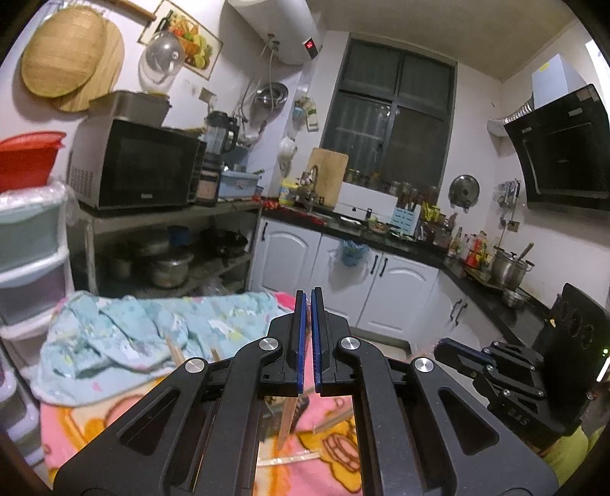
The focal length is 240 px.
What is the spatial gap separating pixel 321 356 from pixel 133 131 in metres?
0.734

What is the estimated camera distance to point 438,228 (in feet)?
5.637

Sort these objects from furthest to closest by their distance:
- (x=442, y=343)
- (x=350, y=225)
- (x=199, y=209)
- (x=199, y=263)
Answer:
(x=350, y=225)
(x=199, y=263)
(x=199, y=209)
(x=442, y=343)

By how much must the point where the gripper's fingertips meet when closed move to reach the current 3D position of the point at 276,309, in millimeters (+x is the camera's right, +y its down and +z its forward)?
(-92, 176, 600)

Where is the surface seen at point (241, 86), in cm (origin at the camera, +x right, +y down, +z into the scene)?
(-45.4, -111.9, 137.2)

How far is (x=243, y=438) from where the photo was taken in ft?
0.130

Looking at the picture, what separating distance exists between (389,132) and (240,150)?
1354mm

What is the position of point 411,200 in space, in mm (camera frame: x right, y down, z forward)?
(907, -368, 1845)

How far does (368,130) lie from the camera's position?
1.979m

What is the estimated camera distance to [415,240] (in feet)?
5.802

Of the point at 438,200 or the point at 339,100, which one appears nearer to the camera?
the point at 438,200

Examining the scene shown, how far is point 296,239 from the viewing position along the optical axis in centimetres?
154.5

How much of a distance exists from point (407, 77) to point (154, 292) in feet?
8.661

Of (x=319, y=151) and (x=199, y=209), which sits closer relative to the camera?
(x=199, y=209)

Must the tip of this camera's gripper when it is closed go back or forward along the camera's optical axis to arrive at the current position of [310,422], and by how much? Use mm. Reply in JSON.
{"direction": "forward", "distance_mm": 227}

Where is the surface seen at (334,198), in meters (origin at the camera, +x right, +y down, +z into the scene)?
(0.251, -0.378, 1.965)

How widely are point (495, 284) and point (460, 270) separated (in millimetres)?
335

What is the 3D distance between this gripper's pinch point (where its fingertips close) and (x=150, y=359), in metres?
0.430

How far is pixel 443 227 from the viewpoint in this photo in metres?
1.710

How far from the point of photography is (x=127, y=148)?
48.9 centimetres

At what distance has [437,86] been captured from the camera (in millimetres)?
1674

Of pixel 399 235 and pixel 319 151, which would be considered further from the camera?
pixel 319 151

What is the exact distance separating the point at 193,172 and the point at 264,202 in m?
0.733

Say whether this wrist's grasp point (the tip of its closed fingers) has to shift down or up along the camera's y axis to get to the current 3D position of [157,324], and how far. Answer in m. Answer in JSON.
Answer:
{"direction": "down", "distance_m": 0.146}

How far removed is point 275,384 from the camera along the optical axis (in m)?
0.064

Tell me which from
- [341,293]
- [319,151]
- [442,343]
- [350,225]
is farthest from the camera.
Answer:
[319,151]

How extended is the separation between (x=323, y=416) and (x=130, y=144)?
835 mm
